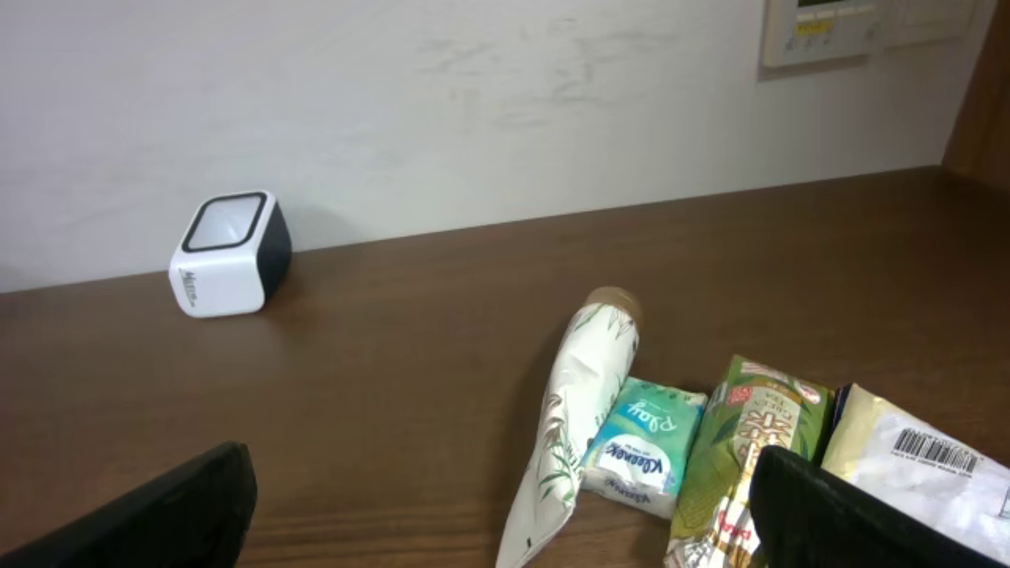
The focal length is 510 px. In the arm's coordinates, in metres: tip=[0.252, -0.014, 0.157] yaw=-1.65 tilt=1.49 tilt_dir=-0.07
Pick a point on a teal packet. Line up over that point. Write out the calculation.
Teal packet: at (639, 448)
Going straight down, the gripper lands: below the picture
Gap right in the picture ≈ 0.055 m
Gap up in the picture ≈ 0.126 m
Picture right, in the arm's axes = (cos(yaw), sin(yaw)) = (cos(-1.65), sin(-1.65)) = (-0.079, -0.997)
Picture up, in the arm's axes = (-sin(yaw), cos(yaw)) = (0.997, -0.079)
Move = gap right × picture right + gap up × picture up = 0.055 × (-0.079, -0.997) + 0.126 × (0.997, -0.079) = (0.121, -0.065) m
New position = tip + move = (0.252, -0.014) + (0.121, -0.065) = (0.373, -0.079) m
Length of the move = √(0.121² + (-0.065)²) = 0.137 m
Lined up to begin with (within 0.02 m)? 0.137 ≥ 0.02, so no
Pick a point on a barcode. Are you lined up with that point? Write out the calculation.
Barcode: at (917, 444)
Going straight down, the gripper lands: below the picture
Gap right in the picture ≈ 0.164 m
Gap up in the picture ≈ 0.090 m
Picture right, in the arm's axes = (cos(yaw), sin(yaw)) = (cos(-1.65), sin(-1.65)) = (-0.079, -0.997)
Picture up, in the arm's axes = (-sin(yaw), cos(yaw)) = (0.997, -0.079)
Move = gap right × picture right + gap up × picture up = 0.164 × (-0.079, -0.997) + 0.090 × (0.997, -0.079) = (0.077, -0.171) m
New position = tip + move = (0.252, -0.014) + (0.077, -0.171) = (0.329, -0.185) m
Length of the move = √(0.077² + (-0.171)²) = 0.188 m
Lined up (within 0.02 m)? 0.188 ≥ 0.02, so no
